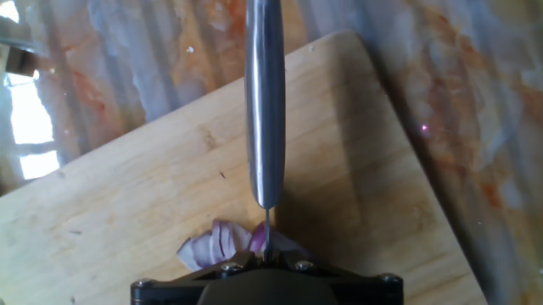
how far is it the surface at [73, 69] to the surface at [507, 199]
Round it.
The distance from the surface at [73, 69] to the surface at [507, 199] is 35 cm.

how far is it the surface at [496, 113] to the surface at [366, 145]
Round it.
The distance from the surface at [496, 113] to the surface at [366, 145] is 10 cm.

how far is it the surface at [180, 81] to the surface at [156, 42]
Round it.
The distance from the surface at [180, 81] to the surface at [156, 42] is 4 cm.

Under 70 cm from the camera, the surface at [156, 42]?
yes

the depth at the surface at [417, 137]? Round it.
In camera coordinates, the surface at [417, 137] has a depth of 29 cm.

